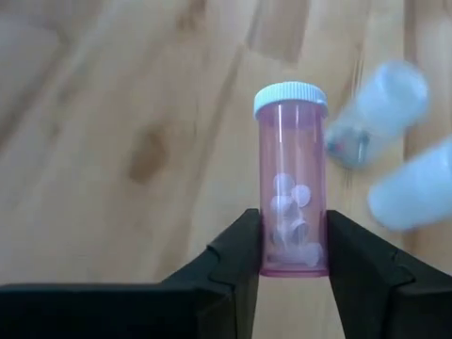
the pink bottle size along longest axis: 0.061 m.
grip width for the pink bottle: 0.021 m.
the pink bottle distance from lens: 0.100 m.
